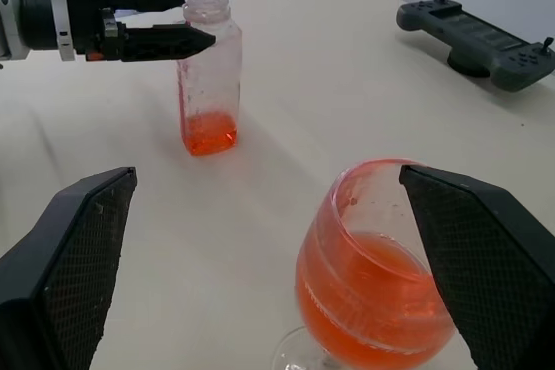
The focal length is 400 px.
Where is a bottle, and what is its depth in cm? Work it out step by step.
Pixel: (207, 72)
Opposite edges: (177, 72), (240, 72)
Apparent size = 240 - 177 = 63 px
Actual size ~ 5.7 cm
Distance from the camera = focal length * actual size / apparent size = 400 * 5.7 / 63 = 36.2 cm
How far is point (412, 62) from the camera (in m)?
0.577
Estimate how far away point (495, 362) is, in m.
0.069
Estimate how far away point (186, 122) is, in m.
0.389
